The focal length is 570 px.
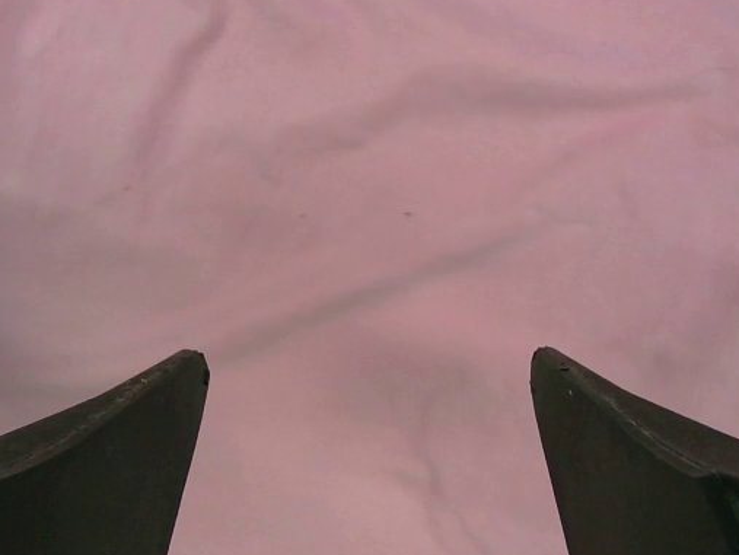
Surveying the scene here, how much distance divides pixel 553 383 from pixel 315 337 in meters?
0.153

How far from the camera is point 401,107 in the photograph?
9.78 inches

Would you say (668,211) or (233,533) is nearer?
(668,211)

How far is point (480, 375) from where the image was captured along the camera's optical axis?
0.259 metres

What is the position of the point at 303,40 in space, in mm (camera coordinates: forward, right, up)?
(250, -28, 103)

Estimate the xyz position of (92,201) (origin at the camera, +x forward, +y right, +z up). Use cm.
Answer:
(27.0, -12.9, 3.5)

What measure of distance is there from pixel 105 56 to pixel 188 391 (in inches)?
7.58

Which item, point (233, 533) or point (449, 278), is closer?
point (449, 278)

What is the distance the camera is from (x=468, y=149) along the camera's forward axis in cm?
24.8

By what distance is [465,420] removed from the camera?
0.262m

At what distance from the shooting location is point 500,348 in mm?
256

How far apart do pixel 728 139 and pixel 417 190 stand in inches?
5.23

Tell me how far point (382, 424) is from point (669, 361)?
133 mm

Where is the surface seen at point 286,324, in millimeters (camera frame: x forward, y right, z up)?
(267, -38, -22)

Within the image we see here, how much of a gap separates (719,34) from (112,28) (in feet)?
0.855

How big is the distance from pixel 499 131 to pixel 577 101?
0.115 ft

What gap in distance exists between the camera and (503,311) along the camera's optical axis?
0.254 metres

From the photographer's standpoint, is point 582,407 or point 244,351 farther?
point 244,351

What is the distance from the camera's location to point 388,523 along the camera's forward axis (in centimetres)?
27.4

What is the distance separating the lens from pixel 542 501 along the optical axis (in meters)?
0.262

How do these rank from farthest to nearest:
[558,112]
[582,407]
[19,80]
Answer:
[19,80] → [558,112] → [582,407]

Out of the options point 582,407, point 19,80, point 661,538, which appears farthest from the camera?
point 19,80

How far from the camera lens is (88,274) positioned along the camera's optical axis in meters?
0.275
